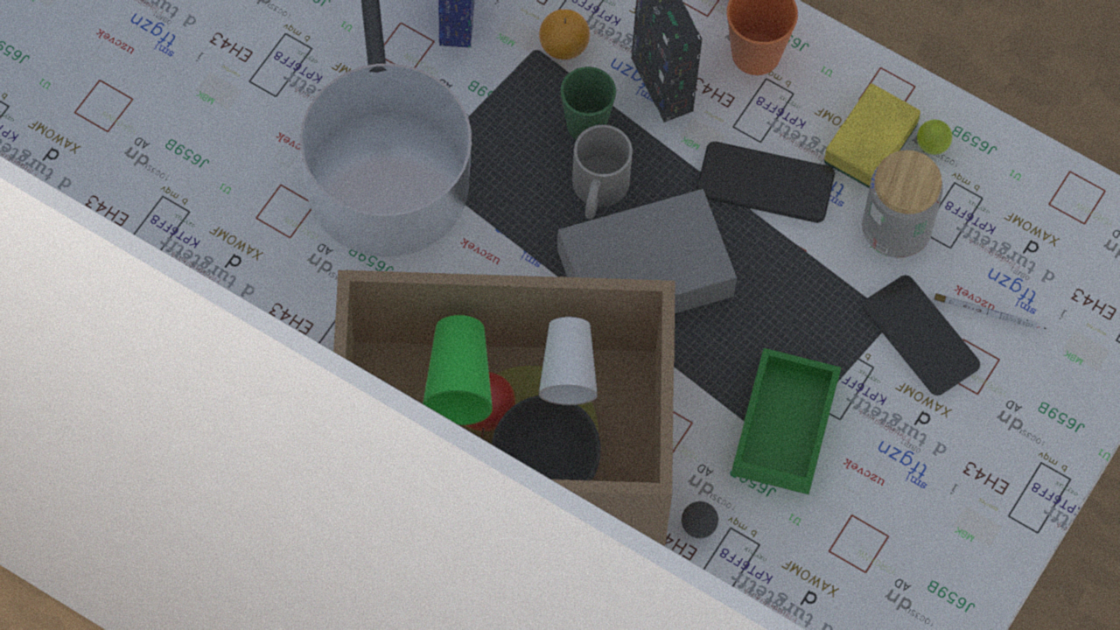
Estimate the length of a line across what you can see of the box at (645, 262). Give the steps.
Physical size ≈ 15.8 cm
Opposite edges: (593, 278), (721, 241)
Size in pixels = √((721 − 593)² + (278 − 241)²) = 133 px
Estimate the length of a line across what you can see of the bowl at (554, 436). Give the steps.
Physical size ≈ 11.8 cm
Opposite edges: (509, 410), (598, 462)
Size in pixels = √((598 − 509)² + (462 − 410)²) = 103 px
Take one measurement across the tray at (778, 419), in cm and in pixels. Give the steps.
Physical size ≈ 9.2 cm
Opposite edges: (747, 411), (824, 431)
Size in pixels = √((824 − 747)² + (431 − 411)²) = 80 px
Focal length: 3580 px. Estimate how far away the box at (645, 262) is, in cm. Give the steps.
Depth = focal length × physical size ÷ size in pixels = 3580 × 15.8 ÷ 133 = 425.3 cm
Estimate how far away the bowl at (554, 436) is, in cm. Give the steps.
Depth = focal length × physical size ÷ size in pixels = 3580 × 11.8 ÷ 103 = 410.1 cm
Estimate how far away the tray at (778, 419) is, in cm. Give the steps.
Depth = focal length × physical size ÷ size in pixels = 3580 × 9.2 ÷ 80 = 411.7 cm
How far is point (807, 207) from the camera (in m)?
4.261
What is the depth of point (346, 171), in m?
4.271
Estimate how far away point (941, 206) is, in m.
4.275
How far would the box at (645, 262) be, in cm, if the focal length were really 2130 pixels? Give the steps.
Depth = focal length × physical size ÷ size in pixels = 2130 × 15.8 ÷ 133 = 253.0 cm
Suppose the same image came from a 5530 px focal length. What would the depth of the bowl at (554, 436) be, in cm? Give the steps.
Depth = focal length × physical size ÷ size in pixels = 5530 × 11.8 ÷ 103 = 633.5 cm
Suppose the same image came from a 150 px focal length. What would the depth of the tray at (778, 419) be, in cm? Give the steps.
Depth = focal length × physical size ÷ size in pixels = 150 × 9.2 ÷ 80 = 17.2 cm
